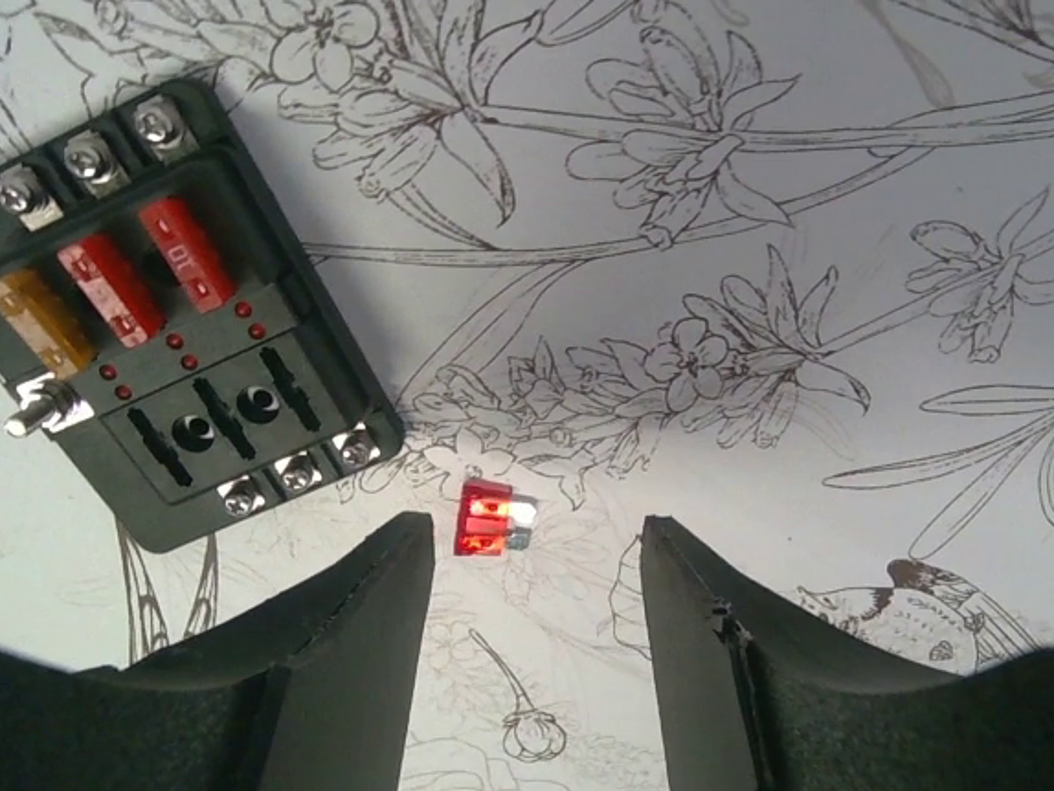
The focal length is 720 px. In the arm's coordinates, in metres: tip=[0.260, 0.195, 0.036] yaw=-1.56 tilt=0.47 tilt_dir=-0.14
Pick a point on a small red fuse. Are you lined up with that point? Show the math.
Small red fuse: pixel (180, 239)
Where the gripper would land: (515, 469)
Offset right in the image ≈ -0.056 m
Offset up in the image ≈ 0.060 m
Image right, in the arm's axes = (cos(yaw), sin(yaw)) = (cos(-1.56), sin(-1.56)) = (0.011, -1.000)
Image up, in the arm's axes = (-sin(yaw), cos(yaw)) = (1.000, 0.011)
Move = offset right · image right + offset up · image up = -0.056 · (0.011, -1.000) + 0.060 · (1.000, 0.011) = (0.059, 0.057) m
Target = tip + move = (0.260, 0.195) + (0.059, 0.057) = (0.319, 0.252) m
Distance to move = √(0.059² + 0.057²) = 0.082 m
Lined up (within 0.02 m)? 0.082 ≥ 0.02, so no
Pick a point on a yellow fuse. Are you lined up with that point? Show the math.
Yellow fuse: pixel (33, 311)
Where the gripper would land: (515, 469)
Offset right in the image ≈ -0.083 m
Offset up in the image ≈ 0.048 m
Image right, in the arm's axes = (cos(yaw), sin(yaw)) = (cos(-1.56), sin(-1.56)) = (0.011, -1.000)
Image up, in the arm's axes = (-sin(yaw), cos(yaw)) = (1.000, 0.011)
Move = offset right · image right + offset up · image up = -0.083 · (0.011, -1.000) + 0.048 · (1.000, 0.011) = (0.047, 0.084) m
Target = tip + move = (0.260, 0.195) + (0.047, 0.084) = (0.307, 0.279) m
Distance to move = √(0.047² + 0.084²) = 0.096 m
Lined up (within 0.02 m)? 0.096 ≥ 0.02, so no
